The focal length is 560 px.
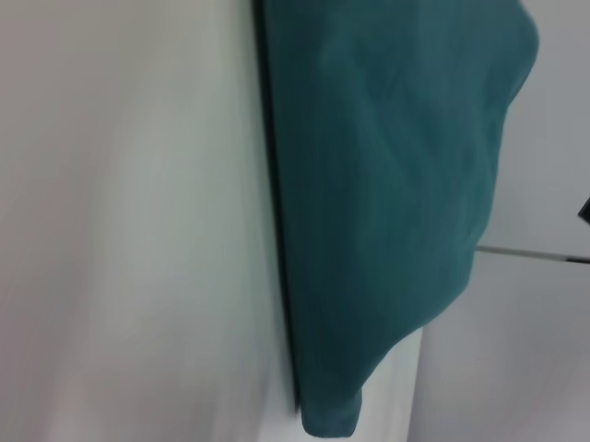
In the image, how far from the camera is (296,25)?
16.5 cm

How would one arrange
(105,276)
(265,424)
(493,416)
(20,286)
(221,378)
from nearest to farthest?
(20,286), (105,276), (221,378), (265,424), (493,416)

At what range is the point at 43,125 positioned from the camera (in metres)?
0.097

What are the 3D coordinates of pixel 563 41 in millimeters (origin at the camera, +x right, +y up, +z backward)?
(355, 237, -732)

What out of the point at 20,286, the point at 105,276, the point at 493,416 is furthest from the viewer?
the point at 493,416

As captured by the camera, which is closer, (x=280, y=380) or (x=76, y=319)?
(x=76, y=319)

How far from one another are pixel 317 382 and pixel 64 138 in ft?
0.556

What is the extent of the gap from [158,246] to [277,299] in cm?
8.5

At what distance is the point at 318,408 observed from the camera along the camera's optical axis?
251 mm

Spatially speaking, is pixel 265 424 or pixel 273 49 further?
pixel 265 424

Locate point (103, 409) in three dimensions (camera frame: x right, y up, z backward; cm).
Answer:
(-3.9, -3.9, -12.0)

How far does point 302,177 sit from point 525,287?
0.564 m

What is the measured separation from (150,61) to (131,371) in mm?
69

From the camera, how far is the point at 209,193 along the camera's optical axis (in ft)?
0.504

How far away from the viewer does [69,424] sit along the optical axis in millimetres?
110

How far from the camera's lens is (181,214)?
14.1 centimetres

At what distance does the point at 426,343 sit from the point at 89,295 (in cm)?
63.8

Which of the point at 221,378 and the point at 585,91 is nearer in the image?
the point at 221,378

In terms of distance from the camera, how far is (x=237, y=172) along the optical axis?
0.168 meters

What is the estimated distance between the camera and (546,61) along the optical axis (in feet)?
2.407

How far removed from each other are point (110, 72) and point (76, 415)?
0.224ft

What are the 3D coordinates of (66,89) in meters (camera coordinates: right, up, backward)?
(-0.040, 0.024, -0.101)

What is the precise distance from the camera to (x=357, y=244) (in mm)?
203
